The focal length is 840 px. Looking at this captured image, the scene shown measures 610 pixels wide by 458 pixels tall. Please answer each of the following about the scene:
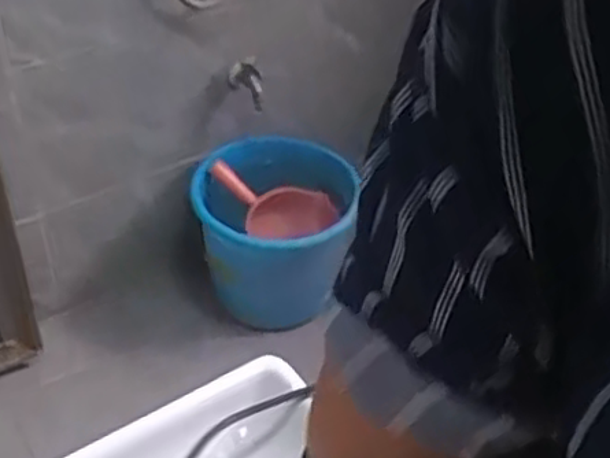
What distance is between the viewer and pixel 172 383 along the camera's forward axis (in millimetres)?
1600

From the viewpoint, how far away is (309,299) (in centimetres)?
170.5

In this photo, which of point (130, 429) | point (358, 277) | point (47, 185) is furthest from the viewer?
point (47, 185)

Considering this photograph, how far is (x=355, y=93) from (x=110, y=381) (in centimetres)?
79.3

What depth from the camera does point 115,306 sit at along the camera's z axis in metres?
1.71

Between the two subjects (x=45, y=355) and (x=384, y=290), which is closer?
(x=384, y=290)

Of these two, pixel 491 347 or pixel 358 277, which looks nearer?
pixel 491 347

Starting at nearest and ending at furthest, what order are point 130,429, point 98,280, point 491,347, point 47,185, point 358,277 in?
point 491,347, point 358,277, point 130,429, point 47,185, point 98,280

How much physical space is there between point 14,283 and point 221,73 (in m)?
0.55

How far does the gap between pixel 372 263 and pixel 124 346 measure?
59.63 inches

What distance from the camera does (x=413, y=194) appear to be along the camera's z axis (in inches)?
10.93

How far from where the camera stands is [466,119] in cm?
25.6

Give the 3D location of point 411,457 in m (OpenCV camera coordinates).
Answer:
(0.039, 0.083, 0.308)

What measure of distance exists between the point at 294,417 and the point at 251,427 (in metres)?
0.03

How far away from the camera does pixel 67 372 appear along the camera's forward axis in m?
1.66

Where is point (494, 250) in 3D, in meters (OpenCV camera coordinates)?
(0.058, 0.006, 0.259)

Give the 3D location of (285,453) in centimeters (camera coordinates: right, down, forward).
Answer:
(-1.2, 14.2, 53.4)

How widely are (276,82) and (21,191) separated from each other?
50.0cm

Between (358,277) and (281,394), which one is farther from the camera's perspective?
(281,394)

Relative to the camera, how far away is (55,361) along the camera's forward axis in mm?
1641

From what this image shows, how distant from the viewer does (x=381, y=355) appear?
0.29 m

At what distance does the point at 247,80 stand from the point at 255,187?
214 millimetres

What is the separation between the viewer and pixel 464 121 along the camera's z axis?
25.7 cm
